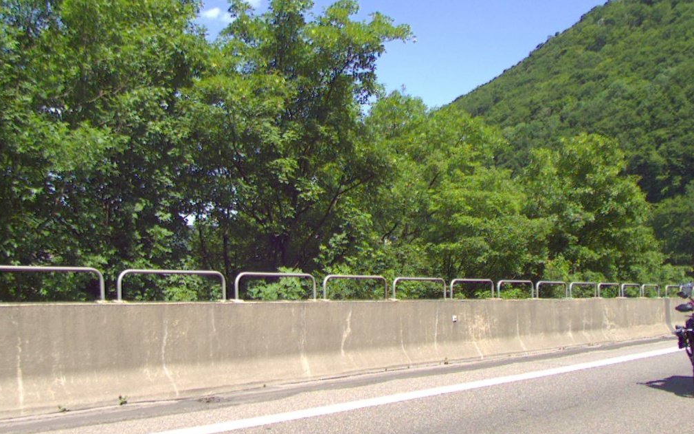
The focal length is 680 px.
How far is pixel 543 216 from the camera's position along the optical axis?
3157 cm

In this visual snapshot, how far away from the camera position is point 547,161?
35.2 m

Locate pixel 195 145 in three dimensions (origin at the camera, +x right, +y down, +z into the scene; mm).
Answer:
(-4468, -2034, 19929)

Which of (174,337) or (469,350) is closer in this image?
(174,337)

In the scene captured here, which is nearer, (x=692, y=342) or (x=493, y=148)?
(x=692, y=342)

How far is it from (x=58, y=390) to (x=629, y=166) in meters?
33.2

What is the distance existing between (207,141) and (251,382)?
989 centimetres

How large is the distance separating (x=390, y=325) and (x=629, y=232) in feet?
85.4

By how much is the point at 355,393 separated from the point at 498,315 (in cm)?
649

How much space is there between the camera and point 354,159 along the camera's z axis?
65.7 ft

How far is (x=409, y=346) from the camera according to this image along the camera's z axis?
1249 cm

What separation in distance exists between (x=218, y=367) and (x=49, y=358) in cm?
246

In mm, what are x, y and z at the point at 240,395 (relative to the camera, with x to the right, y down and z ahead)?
(-1399, 2254, 8759)

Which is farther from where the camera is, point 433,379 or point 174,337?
point 433,379

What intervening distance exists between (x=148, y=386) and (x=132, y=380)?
22 centimetres

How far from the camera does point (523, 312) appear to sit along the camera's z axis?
15.9 metres

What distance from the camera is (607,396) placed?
378 inches

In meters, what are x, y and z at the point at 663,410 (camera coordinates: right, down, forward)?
(3.67, 2.21, 8.48)

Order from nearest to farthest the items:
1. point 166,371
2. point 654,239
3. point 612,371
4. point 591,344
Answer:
point 166,371 < point 612,371 < point 591,344 < point 654,239

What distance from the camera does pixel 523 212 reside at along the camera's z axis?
32.4m

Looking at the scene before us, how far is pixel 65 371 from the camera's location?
7361mm

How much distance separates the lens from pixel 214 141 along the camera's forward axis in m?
18.5

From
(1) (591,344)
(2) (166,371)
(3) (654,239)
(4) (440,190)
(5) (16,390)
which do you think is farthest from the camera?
(3) (654,239)
